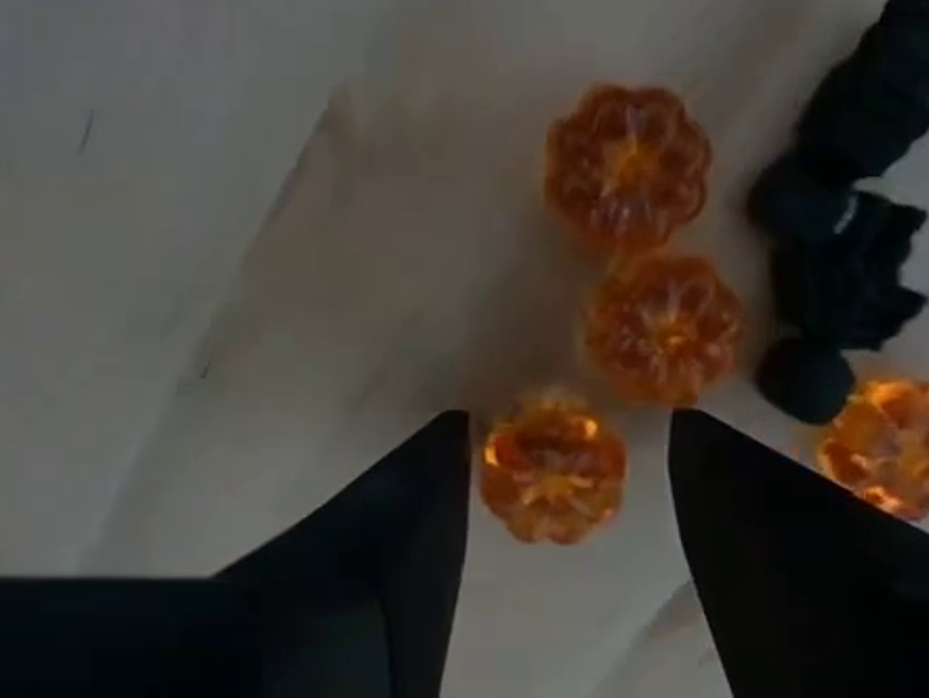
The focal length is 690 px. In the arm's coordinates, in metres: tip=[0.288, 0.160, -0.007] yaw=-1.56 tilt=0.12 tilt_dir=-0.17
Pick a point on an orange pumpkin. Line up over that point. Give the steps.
Orange pumpkin: pixel (549, 469)
Where the gripper would land: (569, 438)
Error right in the picture ~ -0.003 m
Error up in the picture ~ -0.003 m
Picture right, in the arm's axes = (cos(yaw), sin(yaw)) = (cos(-1.56), sin(-1.56)) = (0.011, -1.000)
Picture up, in the arm's axes = (-sin(yaw), cos(yaw)) = (1.000, 0.011)
Move = error right * picture right + error up * picture up = -0.003 * (0.011, -1.000) + (-0.003) * (1.000, 0.011) = (-0.003, 0.003) m
Goal = tip + move = (0.288, 0.160) + (-0.003, 0.003) = (0.285, 0.163) m
Length of the move = sqrt((-0.003)**2 + 0.003**2) = 0.004 m
Lined up before the move (within 0.02 m)? 0.004 < 0.02, so yes
